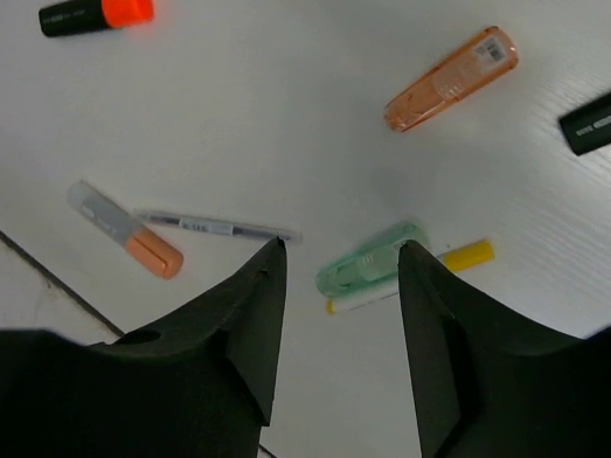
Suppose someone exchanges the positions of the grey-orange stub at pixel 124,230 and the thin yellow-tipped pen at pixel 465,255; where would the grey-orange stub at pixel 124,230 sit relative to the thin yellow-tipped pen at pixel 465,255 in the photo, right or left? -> Right
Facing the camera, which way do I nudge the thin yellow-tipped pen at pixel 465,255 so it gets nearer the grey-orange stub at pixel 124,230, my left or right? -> Right
